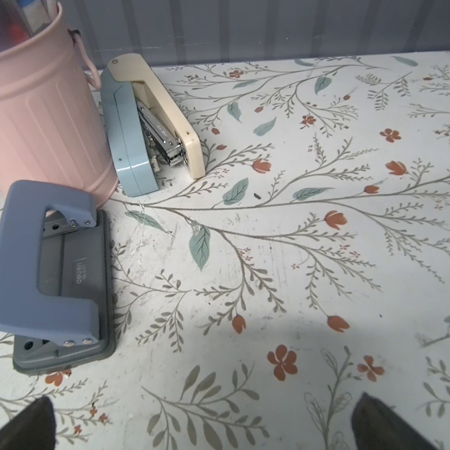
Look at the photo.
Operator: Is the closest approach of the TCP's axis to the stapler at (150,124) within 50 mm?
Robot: No
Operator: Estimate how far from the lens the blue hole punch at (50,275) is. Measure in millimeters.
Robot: 203 mm
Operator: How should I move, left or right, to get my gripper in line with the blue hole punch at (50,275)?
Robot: Left
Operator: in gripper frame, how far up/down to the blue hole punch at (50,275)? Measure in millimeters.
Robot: 23 mm down
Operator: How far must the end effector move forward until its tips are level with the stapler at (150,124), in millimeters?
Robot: 206 mm
